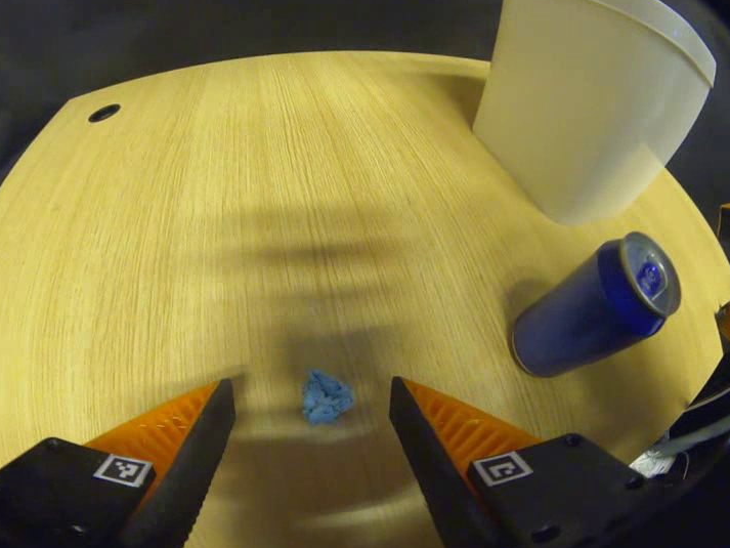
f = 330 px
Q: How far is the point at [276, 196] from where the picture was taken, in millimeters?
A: 243 millimeters
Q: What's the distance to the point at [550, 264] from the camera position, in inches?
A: 9.6 inches
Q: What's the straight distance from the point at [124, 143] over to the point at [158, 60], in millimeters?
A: 258 millimeters
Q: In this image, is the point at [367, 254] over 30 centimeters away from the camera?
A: no
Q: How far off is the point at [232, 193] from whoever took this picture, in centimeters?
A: 23.9 centimeters
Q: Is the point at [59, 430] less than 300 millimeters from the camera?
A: yes
